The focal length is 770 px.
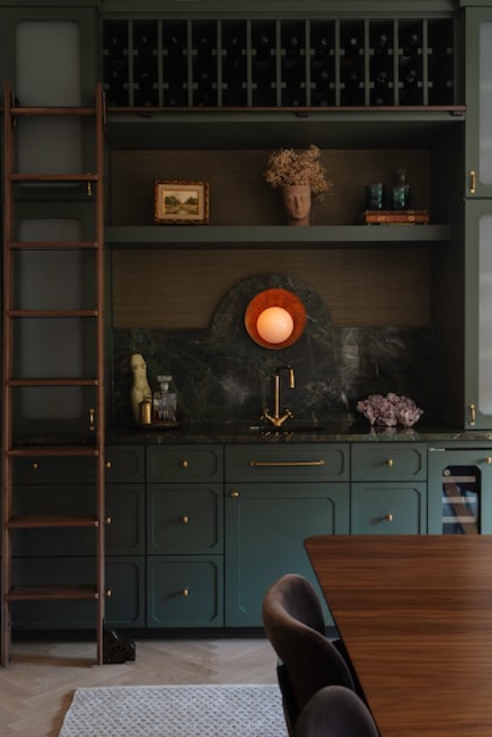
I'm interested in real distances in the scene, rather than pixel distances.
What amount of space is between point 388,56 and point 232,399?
6.25 ft

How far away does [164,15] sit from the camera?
3.71 m

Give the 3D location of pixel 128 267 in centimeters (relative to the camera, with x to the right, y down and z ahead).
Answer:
(-63, -55, 420)

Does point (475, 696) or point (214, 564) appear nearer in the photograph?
point (475, 696)

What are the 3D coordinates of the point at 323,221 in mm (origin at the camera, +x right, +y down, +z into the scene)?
(420, -795, 4190)

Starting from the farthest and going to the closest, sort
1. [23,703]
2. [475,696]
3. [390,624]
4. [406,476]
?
[406,476] → [23,703] → [390,624] → [475,696]

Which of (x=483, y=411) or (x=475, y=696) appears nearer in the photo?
(x=475, y=696)

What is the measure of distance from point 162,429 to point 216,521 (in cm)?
54

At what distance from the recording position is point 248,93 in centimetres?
367

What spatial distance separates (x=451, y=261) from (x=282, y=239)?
2.86 ft

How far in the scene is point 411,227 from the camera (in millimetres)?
3739

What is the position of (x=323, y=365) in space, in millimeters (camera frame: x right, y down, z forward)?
(423, -14, 4209)

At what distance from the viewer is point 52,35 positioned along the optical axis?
3.68 meters

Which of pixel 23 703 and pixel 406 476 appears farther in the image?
pixel 406 476

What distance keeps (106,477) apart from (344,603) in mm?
2129

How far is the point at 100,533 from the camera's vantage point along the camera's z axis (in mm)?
3400

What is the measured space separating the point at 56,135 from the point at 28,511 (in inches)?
70.0

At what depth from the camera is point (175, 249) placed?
418 centimetres

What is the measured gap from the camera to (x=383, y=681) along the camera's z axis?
4.09 ft

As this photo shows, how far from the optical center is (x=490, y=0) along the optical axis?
364cm

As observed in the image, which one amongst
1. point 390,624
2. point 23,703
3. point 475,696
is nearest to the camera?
point 475,696

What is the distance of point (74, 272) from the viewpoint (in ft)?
12.2

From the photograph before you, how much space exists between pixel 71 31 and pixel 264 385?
1.99 m
